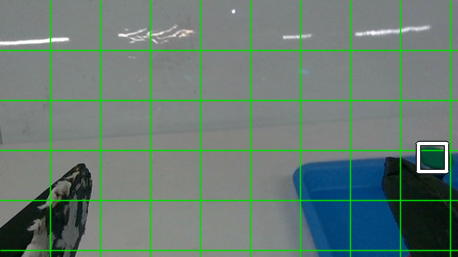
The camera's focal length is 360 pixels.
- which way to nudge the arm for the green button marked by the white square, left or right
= right
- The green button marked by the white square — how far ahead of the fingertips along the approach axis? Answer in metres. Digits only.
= 0.234
